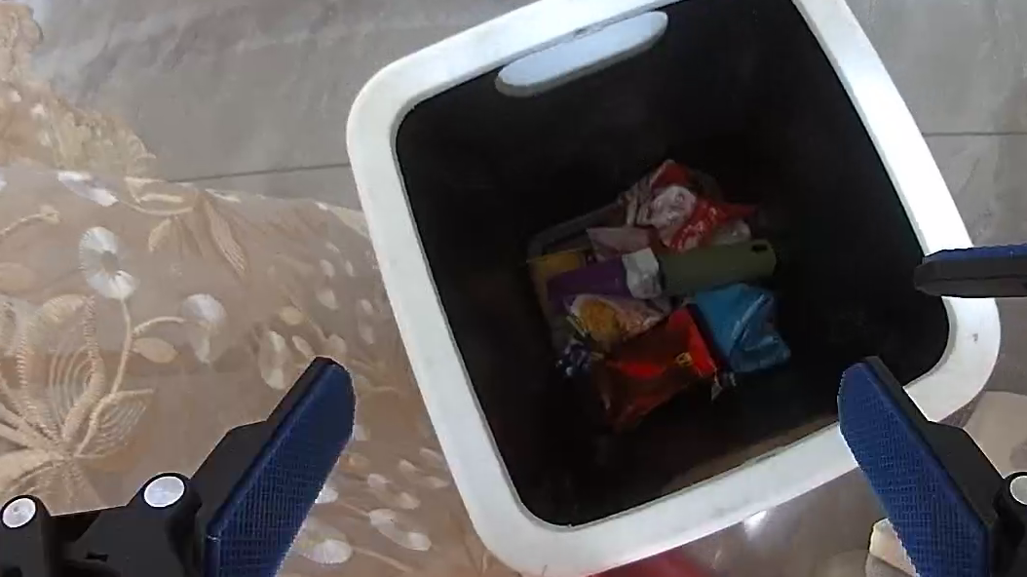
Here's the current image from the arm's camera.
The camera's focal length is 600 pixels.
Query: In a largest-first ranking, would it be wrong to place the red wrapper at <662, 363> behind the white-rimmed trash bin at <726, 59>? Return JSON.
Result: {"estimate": "no"}
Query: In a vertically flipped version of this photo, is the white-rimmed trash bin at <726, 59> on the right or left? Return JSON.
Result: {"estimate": "right"}
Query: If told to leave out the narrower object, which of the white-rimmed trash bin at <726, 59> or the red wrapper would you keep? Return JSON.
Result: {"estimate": "the white-rimmed trash bin"}
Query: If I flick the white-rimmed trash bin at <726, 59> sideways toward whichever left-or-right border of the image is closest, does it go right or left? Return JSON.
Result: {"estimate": "right"}
